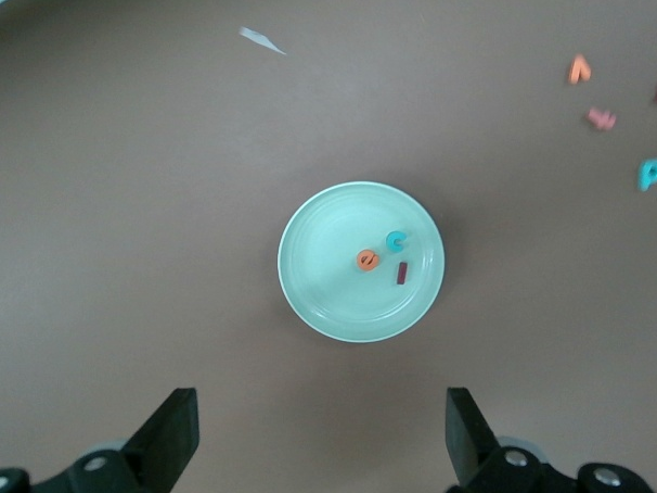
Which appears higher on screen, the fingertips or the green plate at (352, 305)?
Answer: In the 2D image, the green plate at (352, 305) appears higher than the fingertips.
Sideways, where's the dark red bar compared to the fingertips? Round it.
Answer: Right 8 centimeters.
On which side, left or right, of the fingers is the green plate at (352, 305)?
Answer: Right.
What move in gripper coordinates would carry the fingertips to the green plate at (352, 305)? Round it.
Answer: Right 1 centimeter, down 6 centimeters, forward 36 centimeters.
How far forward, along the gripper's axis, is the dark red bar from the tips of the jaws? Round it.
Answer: About 35 centimeters.
